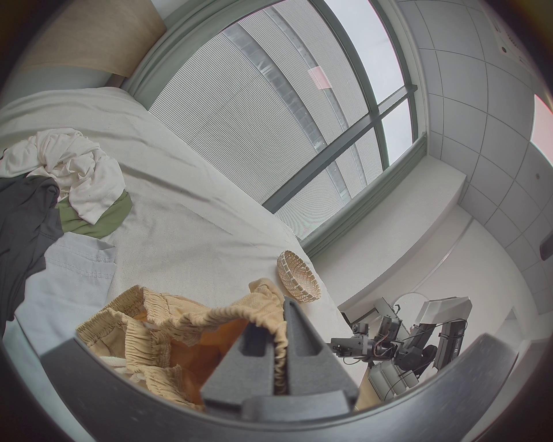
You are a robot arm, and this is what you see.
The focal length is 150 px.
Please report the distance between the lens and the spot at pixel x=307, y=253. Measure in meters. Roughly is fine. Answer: 2.0
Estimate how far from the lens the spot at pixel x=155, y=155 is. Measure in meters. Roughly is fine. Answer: 0.5
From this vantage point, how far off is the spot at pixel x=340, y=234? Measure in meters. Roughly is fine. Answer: 2.0
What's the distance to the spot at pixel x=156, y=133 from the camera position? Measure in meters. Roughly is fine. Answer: 0.6
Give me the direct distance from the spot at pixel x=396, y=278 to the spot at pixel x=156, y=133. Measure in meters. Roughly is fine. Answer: 3.2
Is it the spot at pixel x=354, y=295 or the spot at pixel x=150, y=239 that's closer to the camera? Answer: spot at pixel x=150, y=239
